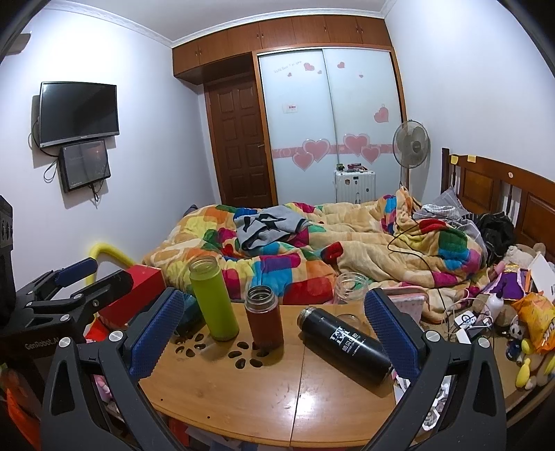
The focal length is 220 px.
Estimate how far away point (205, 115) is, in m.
2.633
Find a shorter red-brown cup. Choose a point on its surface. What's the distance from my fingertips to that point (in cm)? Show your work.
Where the fingertips would meet: pixel (274, 289), depth: about 12.9 cm
Shorter red-brown cup: pixel (264, 321), depth: about 34.3 cm
Forward = object depth - fingertip depth = 34.3 - 12.9 = 21.4 cm
Right of the fingertips: about -1.6 cm
Down from the fingertips: about 11.9 cm
Distance = sqrt(forward^2 + right^2 + down^2) = sqrt(21.4^2 + (-1.6)^2 + 11.9^2) = 24.5 cm
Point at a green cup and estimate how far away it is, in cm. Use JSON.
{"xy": [213, 300], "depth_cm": 36.7}
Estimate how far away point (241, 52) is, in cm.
171.0
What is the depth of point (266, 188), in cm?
291.5
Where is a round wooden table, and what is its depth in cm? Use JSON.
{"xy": [243, 392], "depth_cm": 28.4}
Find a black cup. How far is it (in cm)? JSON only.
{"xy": [347, 343], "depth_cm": 30.0}
